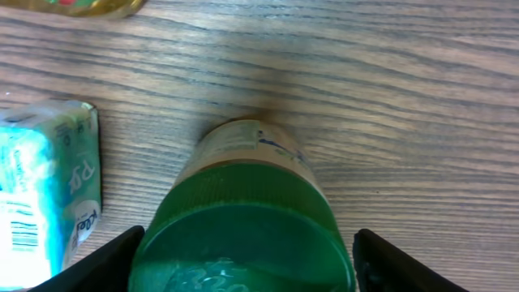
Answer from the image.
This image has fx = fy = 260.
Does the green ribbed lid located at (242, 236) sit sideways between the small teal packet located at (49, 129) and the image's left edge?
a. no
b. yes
a
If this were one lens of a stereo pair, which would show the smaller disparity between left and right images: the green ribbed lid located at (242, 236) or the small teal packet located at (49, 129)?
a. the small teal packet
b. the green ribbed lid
a
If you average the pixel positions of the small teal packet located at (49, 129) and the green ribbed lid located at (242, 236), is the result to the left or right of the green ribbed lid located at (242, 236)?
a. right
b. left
b
